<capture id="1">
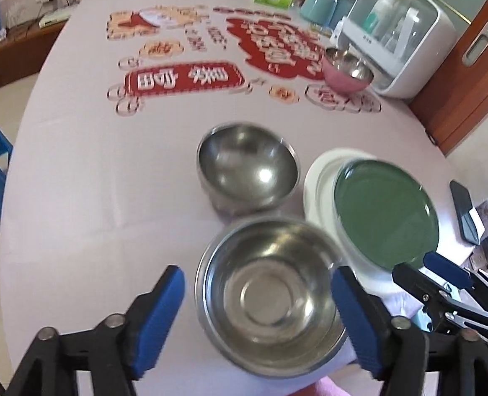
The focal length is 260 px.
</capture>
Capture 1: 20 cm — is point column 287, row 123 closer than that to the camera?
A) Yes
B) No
B

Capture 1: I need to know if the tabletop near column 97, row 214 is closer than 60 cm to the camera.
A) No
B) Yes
B

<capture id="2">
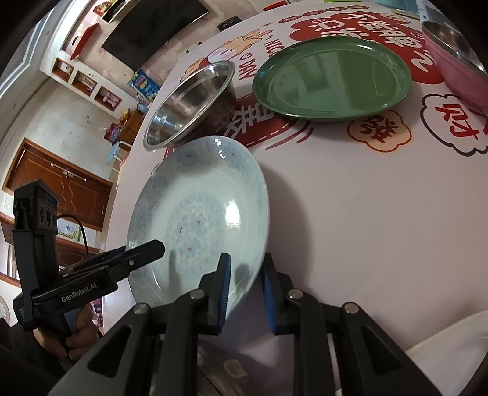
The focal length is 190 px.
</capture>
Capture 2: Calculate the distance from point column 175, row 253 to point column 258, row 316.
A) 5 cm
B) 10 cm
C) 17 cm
B

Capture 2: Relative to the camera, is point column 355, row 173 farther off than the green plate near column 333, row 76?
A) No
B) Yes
A

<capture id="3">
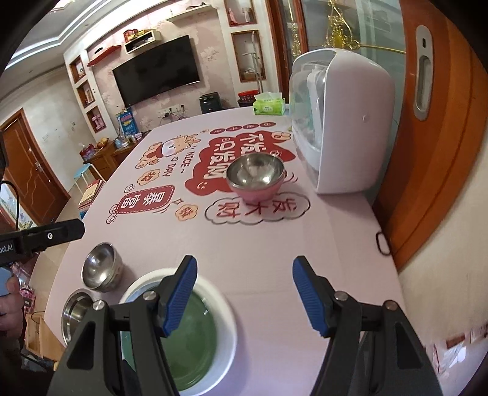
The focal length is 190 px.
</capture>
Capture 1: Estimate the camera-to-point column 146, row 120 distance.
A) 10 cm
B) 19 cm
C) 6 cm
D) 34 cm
D

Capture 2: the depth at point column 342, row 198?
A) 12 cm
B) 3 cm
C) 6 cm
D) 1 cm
A

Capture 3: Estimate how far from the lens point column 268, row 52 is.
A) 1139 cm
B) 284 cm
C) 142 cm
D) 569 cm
C

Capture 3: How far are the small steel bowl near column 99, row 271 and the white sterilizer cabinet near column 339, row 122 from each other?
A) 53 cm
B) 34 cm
A

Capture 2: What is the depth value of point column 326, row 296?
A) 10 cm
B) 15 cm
A

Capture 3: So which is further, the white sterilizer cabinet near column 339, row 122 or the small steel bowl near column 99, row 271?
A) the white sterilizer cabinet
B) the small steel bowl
B

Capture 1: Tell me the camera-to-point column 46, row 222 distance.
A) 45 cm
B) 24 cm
B

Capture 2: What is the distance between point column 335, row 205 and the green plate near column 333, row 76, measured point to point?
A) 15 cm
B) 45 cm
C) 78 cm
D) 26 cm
A

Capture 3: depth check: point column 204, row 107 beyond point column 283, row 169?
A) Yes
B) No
A

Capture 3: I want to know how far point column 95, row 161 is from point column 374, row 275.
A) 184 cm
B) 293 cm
B

